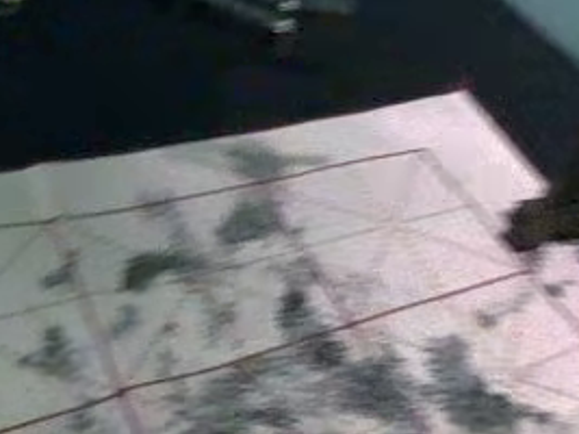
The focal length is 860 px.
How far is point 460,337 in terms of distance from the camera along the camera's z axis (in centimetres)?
37.0

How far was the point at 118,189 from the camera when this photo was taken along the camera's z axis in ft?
1.374

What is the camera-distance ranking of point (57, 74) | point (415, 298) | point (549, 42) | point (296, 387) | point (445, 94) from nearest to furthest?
point (296, 387)
point (415, 298)
point (57, 74)
point (445, 94)
point (549, 42)

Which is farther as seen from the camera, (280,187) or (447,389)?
(280,187)

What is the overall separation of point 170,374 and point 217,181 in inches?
4.74

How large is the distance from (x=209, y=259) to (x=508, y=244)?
145mm

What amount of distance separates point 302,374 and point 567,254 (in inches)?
6.18

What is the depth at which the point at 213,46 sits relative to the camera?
0.521m

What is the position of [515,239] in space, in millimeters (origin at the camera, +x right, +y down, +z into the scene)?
(112, 11, 413)

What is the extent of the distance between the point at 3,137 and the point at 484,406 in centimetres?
26.1

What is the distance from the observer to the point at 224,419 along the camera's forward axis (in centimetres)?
32.9

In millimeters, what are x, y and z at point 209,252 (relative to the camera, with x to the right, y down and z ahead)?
(-35, 16, 395)

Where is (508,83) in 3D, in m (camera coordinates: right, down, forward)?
(0.139, -0.085, 0.532)

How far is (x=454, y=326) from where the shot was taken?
374mm

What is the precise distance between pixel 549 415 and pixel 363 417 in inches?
3.08

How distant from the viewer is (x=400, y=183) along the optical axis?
44.6 cm

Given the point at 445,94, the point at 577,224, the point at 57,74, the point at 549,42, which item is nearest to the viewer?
the point at 577,224

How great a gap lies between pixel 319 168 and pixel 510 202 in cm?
10.2

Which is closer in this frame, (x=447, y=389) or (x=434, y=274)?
(x=447, y=389)

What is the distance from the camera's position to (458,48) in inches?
21.86

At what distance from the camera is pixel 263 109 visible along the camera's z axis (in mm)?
481

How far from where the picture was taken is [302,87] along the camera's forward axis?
0.501 metres

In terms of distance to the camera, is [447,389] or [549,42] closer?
[447,389]
